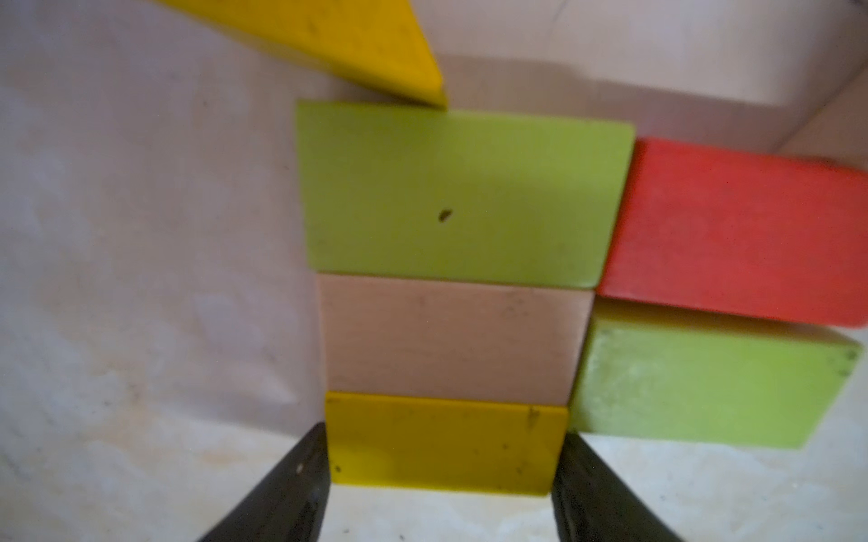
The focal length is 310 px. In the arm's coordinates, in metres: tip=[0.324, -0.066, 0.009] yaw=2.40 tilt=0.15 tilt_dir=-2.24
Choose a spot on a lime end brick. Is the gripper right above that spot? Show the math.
Lime end brick: at (459, 197)
Going straight down, the gripper lands at: (439, 440)
Offset right in the picture ≈ 0.005 m
Offset up in the picture ≈ 0.071 m
Picture right, in the arm's axes = (cos(yaw), sin(yaw)) = (cos(2.40), sin(2.40)) = (-0.737, 0.675)
Picture up, in the arm's axes = (-sin(yaw), cos(yaw)) = (-0.675, -0.737)
Move = offset right × picture right + offset up × picture up = 0.005 × (-0.737, 0.675) + 0.071 × (-0.675, -0.737) = (-0.052, -0.049) m
Target = tip + move = (0.324, -0.066) + (-0.052, -0.049) = (0.272, -0.115) m
Distance to move = √((-0.052)² + (-0.049)²) = 0.071 m
Lined up (within 0.02 m)? 0.071 ≥ 0.02, so no
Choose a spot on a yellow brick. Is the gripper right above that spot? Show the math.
Yellow brick: at (446, 450)
Going straight down, the gripper lands at: (439, 440)
Offset right in the picture ≈ 0.002 m
Offset up in the picture ≈ 0.011 m (measured parallel to the ground, though from here the point appears below the landing spot)
Picture right, in the arm's axes = (cos(yaw), sin(yaw)) = (cos(2.40), sin(2.40)) = (-0.737, 0.675)
Picture up, in the arm's axes = (-sin(yaw), cos(yaw)) = (-0.675, -0.737)
Move = offset right × picture right + offset up × picture up = 0.002 × (-0.737, 0.675) + 0.011 × (-0.675, -0.737) = (-0.009, -0.007) m
Target = tip + move = (0.324, -0.066) + (-0.009, -0.007) = (0.315, -0.073) m
Distance to move = √((-0.009)² + (-0.007)²) = 0.011 m
Lined up (within 0.02 m)? 0.011 < 0.02, so yes
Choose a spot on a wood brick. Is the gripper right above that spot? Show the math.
Wood brick: at (450, 337)
Going straight down, the gripper lands at: (439, 440)
Offset right in the picture ≈ 0.003 m
Offset up in the picture ≈ 0.042 m
Picture right, in the arm's axes = (cos(yaw), sin(yaw)) = (cos(2.40), sin(2.40)) = (-0.737, 0.675)
Picture up, in the arm's axes = (-sin(yaw), cos(yaw)) = (-0.675, -0.737)
Move = offset right × picture right + offset up × picture up = 0.003 × (-0.737, 0.675) + 0.042 × (-0.675, -0.737) = (-0.031, -0.029) m
Target = tip + move = (0.324, -0.066) + (-0.031, -0.029) = (0.293, -0.095) m
Distance to move = √((-0.031)² + (-0.029)²) = 0.042 m
Lined up (within 0.02 m)? 0.042 ≥ 0.02, so no
